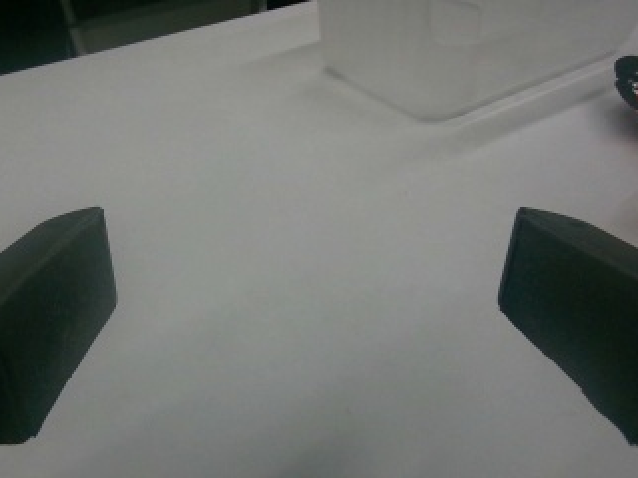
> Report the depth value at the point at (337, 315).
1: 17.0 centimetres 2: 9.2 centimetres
1
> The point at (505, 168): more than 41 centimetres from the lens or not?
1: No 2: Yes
1
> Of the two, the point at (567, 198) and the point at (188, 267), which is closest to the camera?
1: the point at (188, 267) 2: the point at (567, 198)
1
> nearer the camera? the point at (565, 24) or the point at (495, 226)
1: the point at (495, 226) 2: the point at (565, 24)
1
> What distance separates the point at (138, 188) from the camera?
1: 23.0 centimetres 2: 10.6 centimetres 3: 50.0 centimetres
1
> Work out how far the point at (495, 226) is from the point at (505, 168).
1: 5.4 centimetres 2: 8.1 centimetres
1
